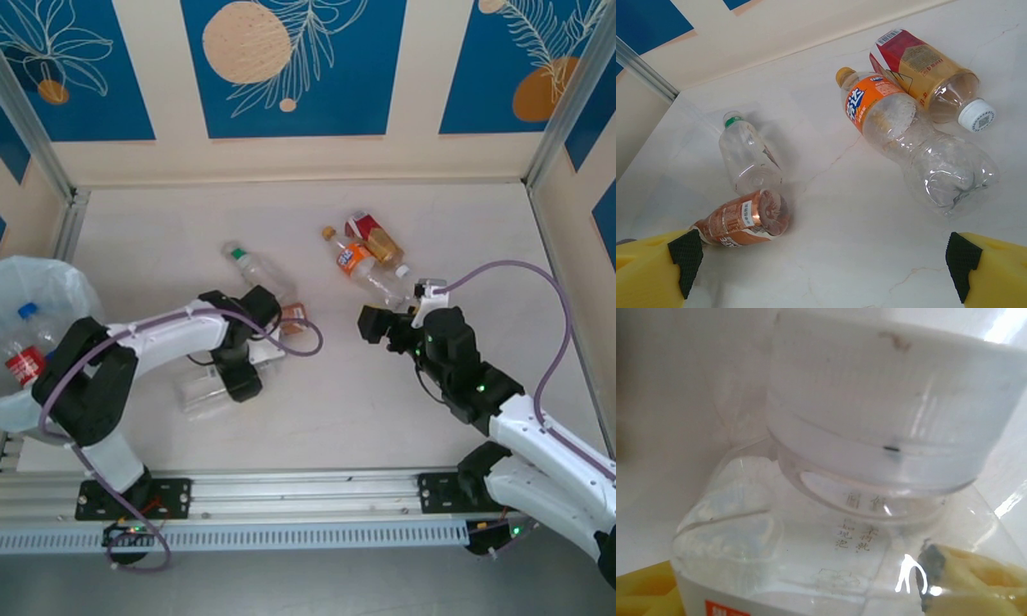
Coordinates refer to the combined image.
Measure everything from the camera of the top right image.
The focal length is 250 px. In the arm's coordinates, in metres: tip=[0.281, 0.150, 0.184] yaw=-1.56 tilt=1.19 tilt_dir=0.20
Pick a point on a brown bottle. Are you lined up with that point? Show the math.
Brown bottle: at (741, 221)
Where the gripper would land if lowered straight down: (908, 307)
Error right in the picture ~ -0.151 m
Error up in the picture ~ 0.081 m
Picture right, in the arm's axes = (cos(yaw), sin(yaw)) = (cos(-1.56), sin(-1.56)) = (0.011, -1.000)
Picture up, in the arm's axes = (-sin(yaw), cos(yaw)) = (1.000, 0.011)
Move = error right * picture right + error up * picture up = -0.151 * (0.011, -1.000) + 0.081 * (1.000, 0.011) = (0.079, 0.152) m
New position = tip + move = (0.281, 0.150) + (0.079, 0.152) = (0.360, 0.302) m
Length of the move = sqrt(0.079**2 + 0.152**2) = 0.171 m
Lined up (within 0.02 m)? 0.171 >= 0.02, so no
